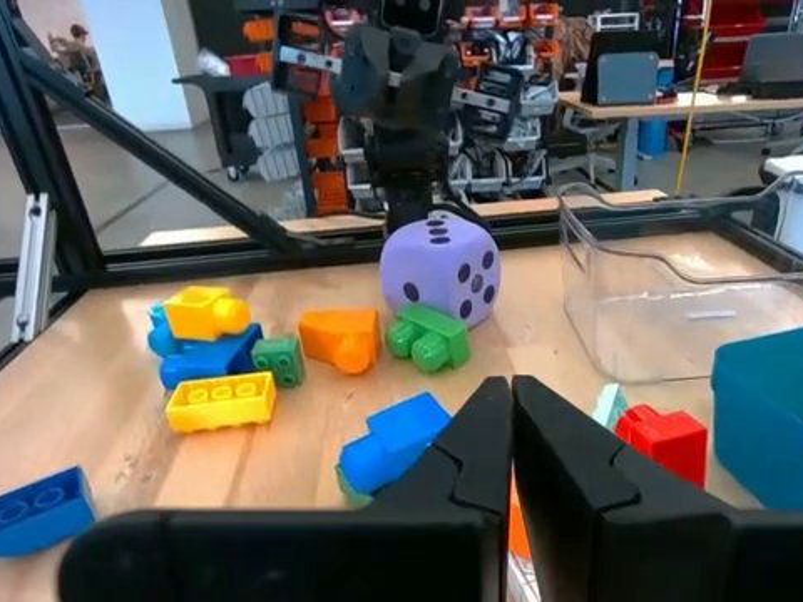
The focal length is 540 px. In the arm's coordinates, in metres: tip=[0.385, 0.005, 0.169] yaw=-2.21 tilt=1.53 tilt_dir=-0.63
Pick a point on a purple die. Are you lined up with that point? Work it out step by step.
Purple die: pixel (439, 253)
Where the gripper would land, going straight down: below the image
Error right in the image ≈ -0.030 m
Error up in the image ≈ 0.320 m
Image right, in the arm's axes = (cos(yaw), sin(yaw)) = (cos(-2.21), sin(-2.21)) = (-0.597, -0.803)
Image up, in the arm's axes = (-sin(yaw), cos(yaw)) = (0.803, -0.597)
Move = error right * image right + error up * image up = -0.030 * (-0.597, -0.803) + 0.320 * (0.803, -0.597) = (0.275, -0.167) m
New position = tip + move = (0.385, 0.005) + (0.275, -0.167) = (0.660, -0.162) m
Length of the move = sqrt(0.275^2 + (-0.167)^2) = 0.322 m
Lined up (within 0.02 m)? 0.322 >= 0.02, so no
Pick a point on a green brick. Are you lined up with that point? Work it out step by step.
Green brick: pixel (275, 352)
Where the gripper would land, going straight down: below the image
Error right in the image ≈ -0.151 m
Error up in the image ≈ 0.254 m
Image right, in the arm's axes = (cos(yaw), sin(yaw)) = (cos(-2.21), sin(-2.21)) = (-0.597, -0.803)
Image up, in the arm's axes = (-sin(yaw), cos(yaw)) = (0.803, -0.597)
Move = error right * image right + error up * image up = -0.151 * (-0.597, -0.803) + 0.254 * (0.803, -0.597) = (0.294, -0.030) m
New position = tip + move = (0.385, 0.005) + (0.294, -0.030) = (0.679, -0.025) m
Length of the move = sqrt(0.294^2 + (-0.030)^2) = 0.296 m
Lined up (within 0.02 m)? 0.296 >= 0.02, so no
